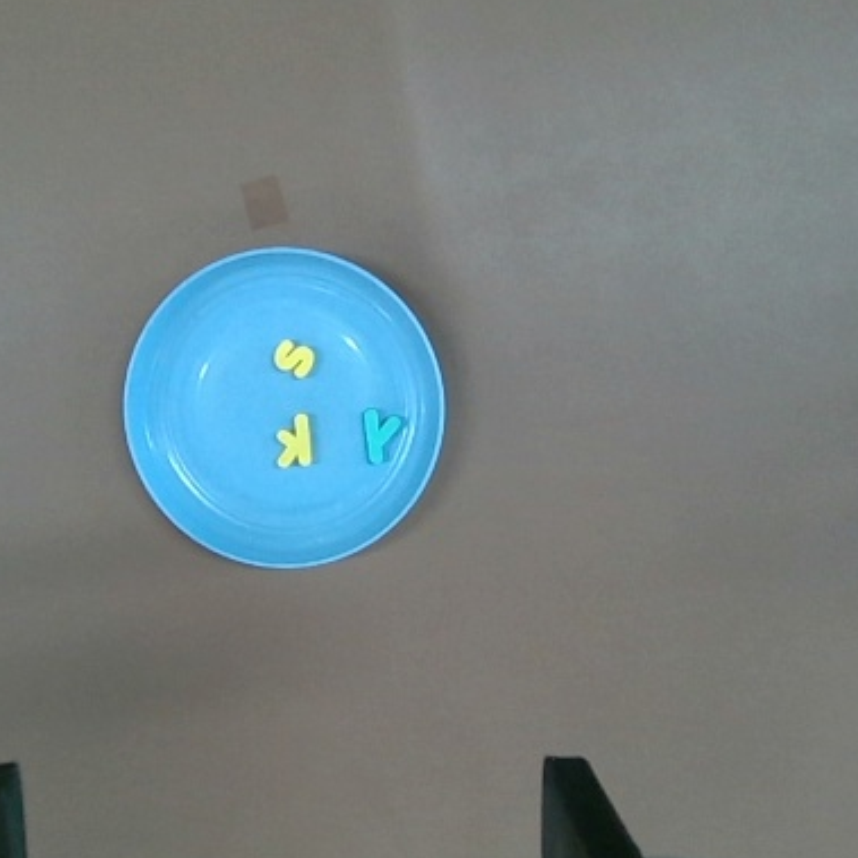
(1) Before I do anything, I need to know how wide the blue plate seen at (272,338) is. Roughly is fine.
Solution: 20 centimetres
